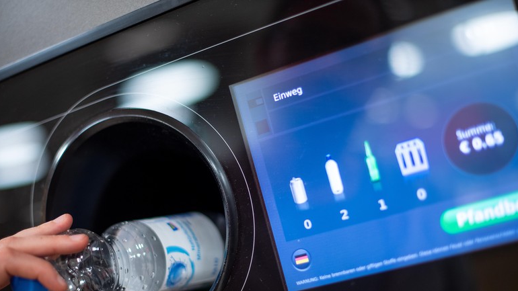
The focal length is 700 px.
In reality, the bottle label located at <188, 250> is 6.3 cm wide.
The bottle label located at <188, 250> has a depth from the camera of 57.9 cm.
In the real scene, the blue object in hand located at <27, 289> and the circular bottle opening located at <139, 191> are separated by 18.9 cm, point to point.
